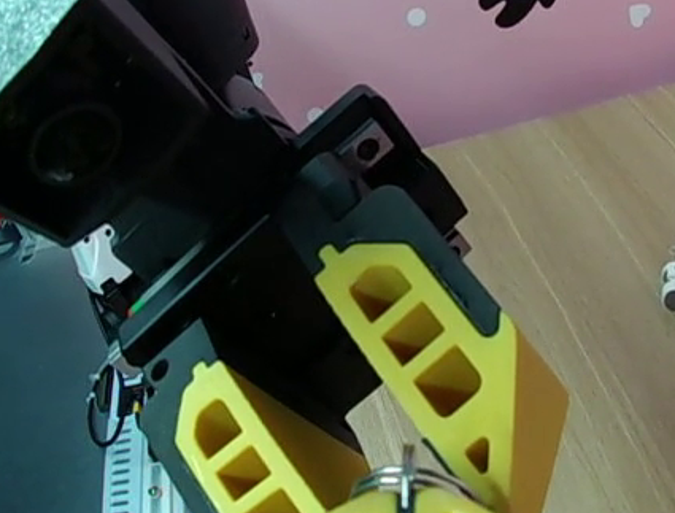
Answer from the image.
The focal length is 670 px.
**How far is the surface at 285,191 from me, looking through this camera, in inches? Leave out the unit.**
6.1

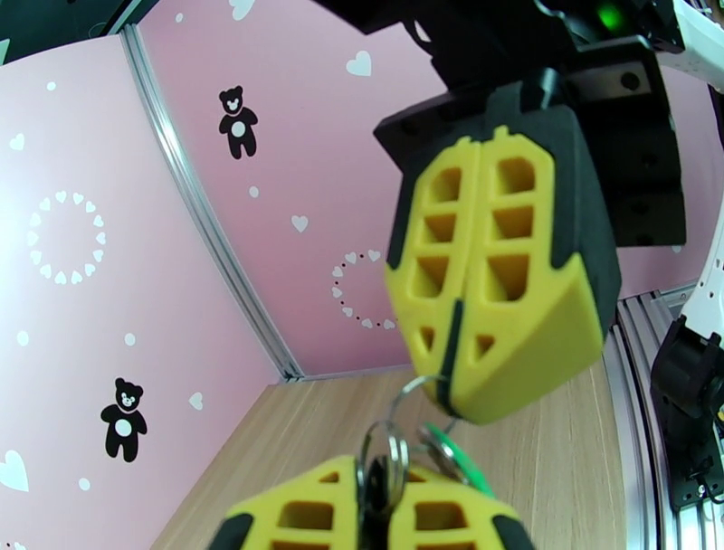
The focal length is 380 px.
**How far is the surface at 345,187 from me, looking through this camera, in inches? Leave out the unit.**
25.5

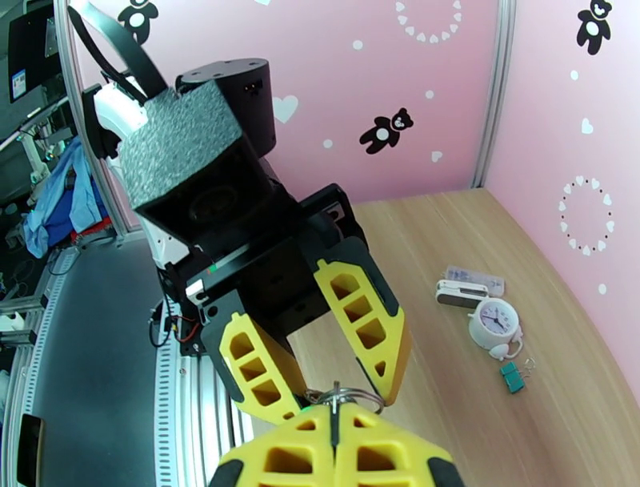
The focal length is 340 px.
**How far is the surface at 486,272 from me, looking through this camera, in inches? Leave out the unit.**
25.8

